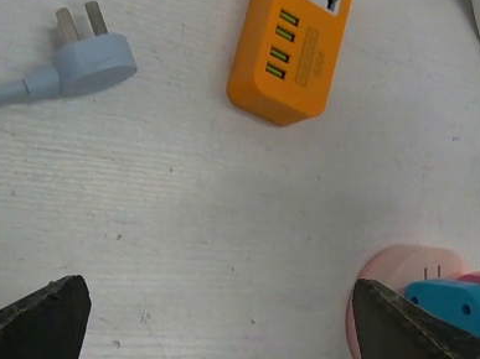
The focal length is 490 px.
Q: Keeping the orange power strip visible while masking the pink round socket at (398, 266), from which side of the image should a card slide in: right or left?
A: right
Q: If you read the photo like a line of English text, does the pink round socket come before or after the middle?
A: after
